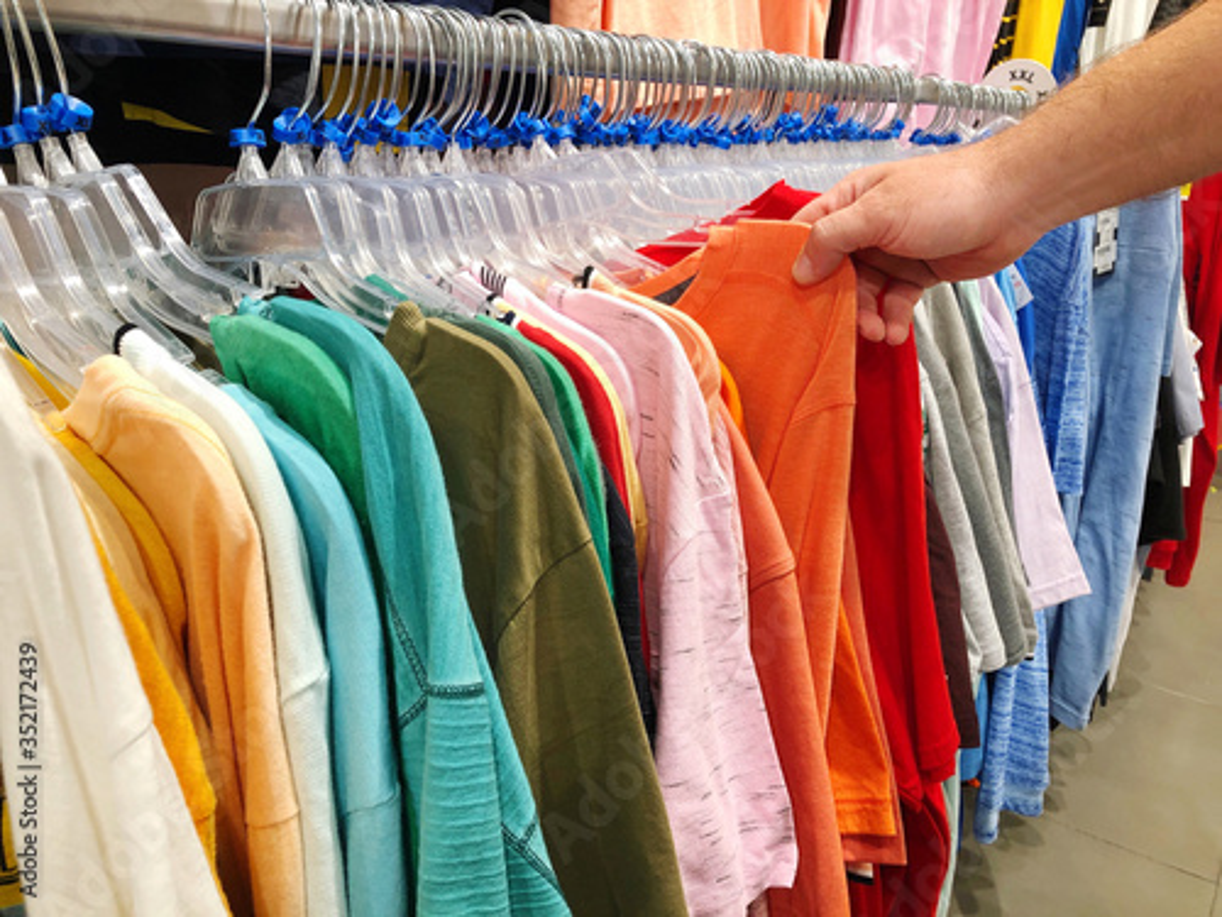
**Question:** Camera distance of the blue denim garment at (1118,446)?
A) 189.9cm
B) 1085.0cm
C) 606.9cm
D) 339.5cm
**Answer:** A)

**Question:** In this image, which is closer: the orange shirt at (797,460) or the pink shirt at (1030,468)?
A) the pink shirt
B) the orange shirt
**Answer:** B)

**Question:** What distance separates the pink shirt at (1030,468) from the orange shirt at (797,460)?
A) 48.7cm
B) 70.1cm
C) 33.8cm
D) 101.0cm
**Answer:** A)

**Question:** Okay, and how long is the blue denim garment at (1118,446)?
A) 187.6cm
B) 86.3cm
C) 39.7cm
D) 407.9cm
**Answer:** B)

